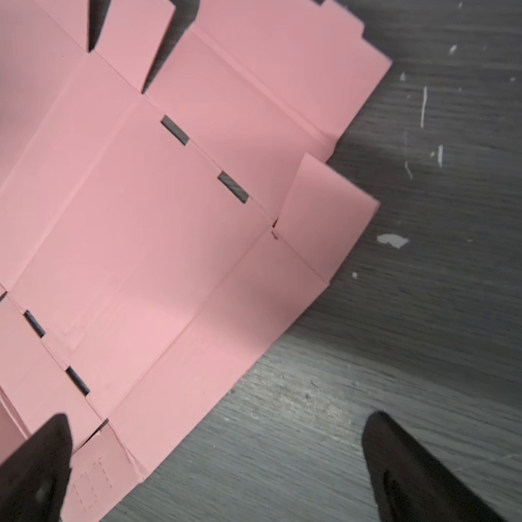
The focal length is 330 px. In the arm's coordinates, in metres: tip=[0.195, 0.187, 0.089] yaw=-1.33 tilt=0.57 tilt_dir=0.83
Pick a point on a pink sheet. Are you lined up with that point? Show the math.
Pink sheet: pixel (155, 277)
Spot straight below the gripper: (266, 348)
Offset right in the picture ≈ -0.062 m
Offset up in the picture ≈ 0.032 m
Picture right, in the arm's axes = (cos(yaw), sin(yaw)) = (cos(-1.33), sin(-1.33)) = (0.238, -0.971)
Picture up, in the arm's axes = (-sin(yaw), cos(yaw)) = (0.971, 0.238)
Move = offset right · picture right + offset up · picture up = -0.062 · (0.238, -0.971) + 0.032 · (0.971, 0.238) = (0.016, 0.068) m
Target = tip + move = (0.195, 0.187) + (0.016, 0.068) = (0.211, 0.255) m
Distance to move = √(0.016² + 0.068²) = 0.070 m
Lined up (within 0.02 m)? 0.070 ≥ 0.02, so no
